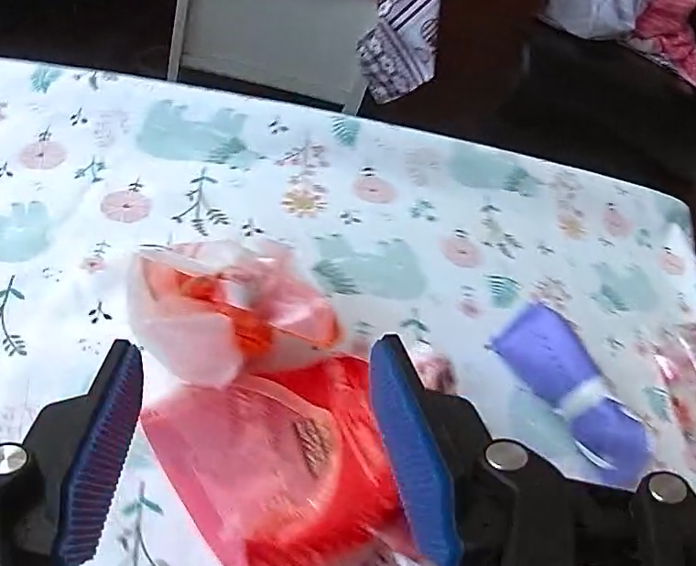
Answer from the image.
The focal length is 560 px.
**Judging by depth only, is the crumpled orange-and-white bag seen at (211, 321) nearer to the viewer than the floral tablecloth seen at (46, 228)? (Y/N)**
Y

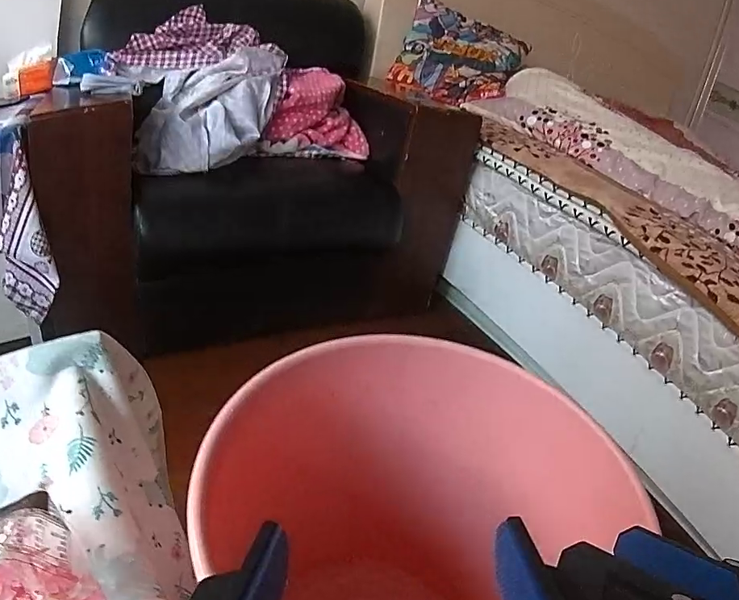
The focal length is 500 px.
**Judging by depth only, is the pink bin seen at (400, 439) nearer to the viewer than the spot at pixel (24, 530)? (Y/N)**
N

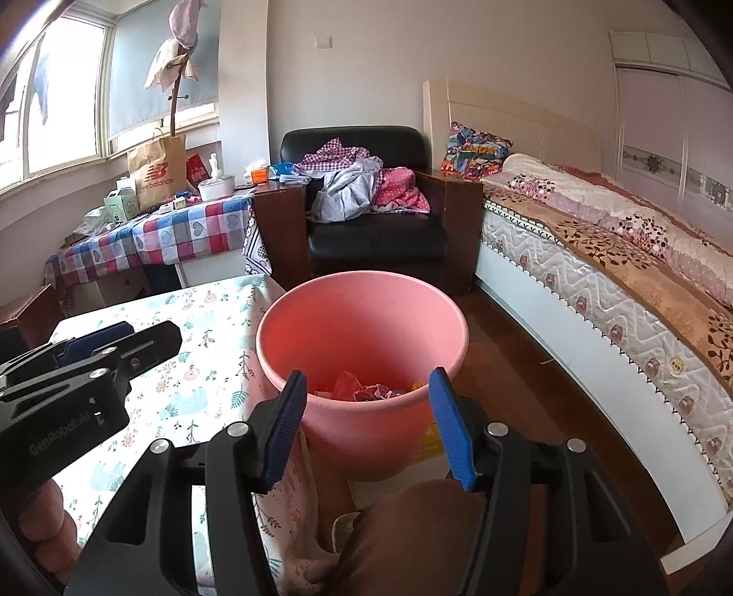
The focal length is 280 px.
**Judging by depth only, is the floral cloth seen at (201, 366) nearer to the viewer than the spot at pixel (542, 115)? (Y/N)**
Y

